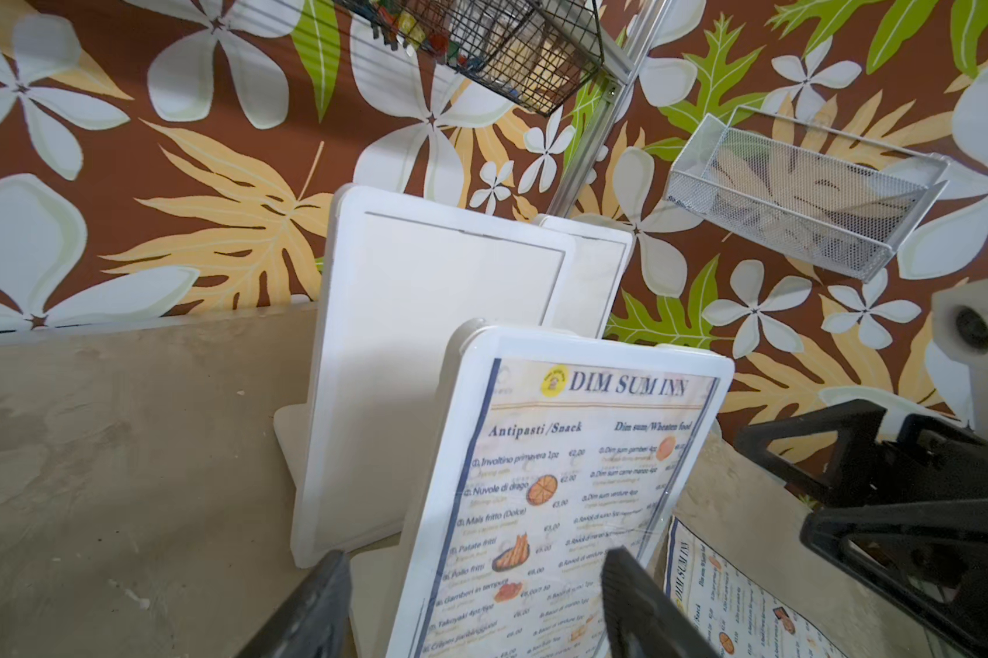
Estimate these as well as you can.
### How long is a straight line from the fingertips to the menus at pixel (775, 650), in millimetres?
416 millimetres

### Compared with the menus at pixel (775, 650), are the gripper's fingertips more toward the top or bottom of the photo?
Top

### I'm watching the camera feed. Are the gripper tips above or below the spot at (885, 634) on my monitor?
Above

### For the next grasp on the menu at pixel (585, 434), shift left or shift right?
Right

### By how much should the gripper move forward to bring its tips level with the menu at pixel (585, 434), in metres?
0.072 metres

